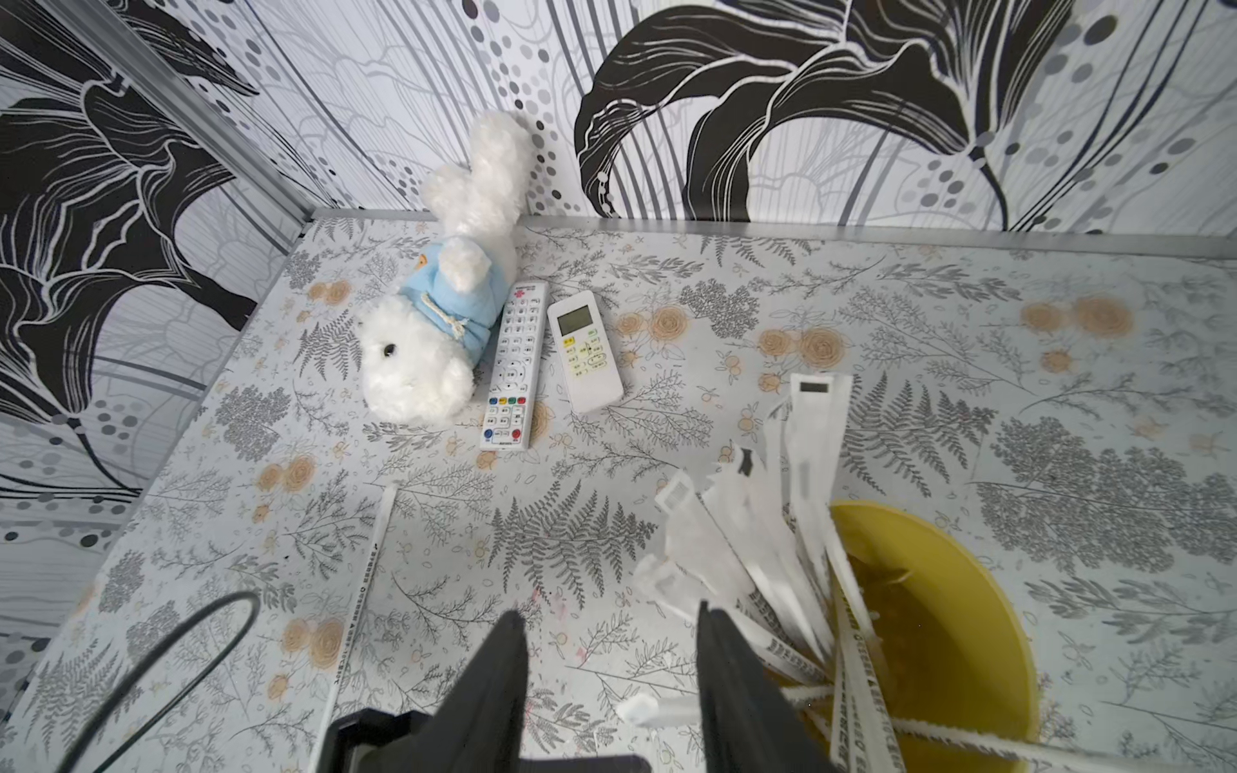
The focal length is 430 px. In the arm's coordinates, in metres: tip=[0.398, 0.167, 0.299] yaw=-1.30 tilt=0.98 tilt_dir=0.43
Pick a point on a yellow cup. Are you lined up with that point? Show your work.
Yellow cup: at (951, 634)
Spot straight below the gripper: (699, 640)
Offset right in the picture ≈ 0.133 m
Offset up in the picture ≈ 0.003 m
Picture right, in the arm's axes = (cos(yaw), sin(yaw)) = (cos(-1.30), sin(-1.30)) = (0.267, -0.964)
Picture up, in the arm's axes = (-sin(yaw), cos(yaw)) = (0.964, 0.267)
Move = offset right × picture right + offset up × picture up = 0.133 × (0.267, -0.964) + 0.003 × (0.964, 0.267) = (0.038, -0.127) m
New position = tip + move = (0.398, 0.167) + (0.038, -0.127) = (0.436, 0.040) m
Length of the move = √(0.038² + (-0.127)²) = 0.133 m
Lined up (within 0.02 m)? 0.133 ≥ 0.02, so no
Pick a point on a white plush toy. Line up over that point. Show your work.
White plush toy: at (422, 334)
Spot straight below the gripper: (699, 640)
Offset right in the picture ≈ -0.228 m
Offset up in the picture ≈ 0.232 m
Picture right, in the arm's axes = (cos(yaw), sin(yaw)) = (cos(-1.30), sin(-1.30)) = (0.267, -0.964)
Picture up, in the arm's axes = (-sin(yaw), cos(yaw)) = (0.964, 0.267)
Move = offset right × picture right + offset up × picture up = -0.228 × (0.267, -0.964) + 0.232 × (0.964, 0.267) = (0.163, 0.282) m
New position = tip + move = (0.398, 0.167) + (0.163, 0.282) = (0.561, 0.449) m
Length of the move = √(0.163² + 0.282²) = 0.326 m
Lined up already (within 0.02 m)? 0.326 ≥ 0.02, so no
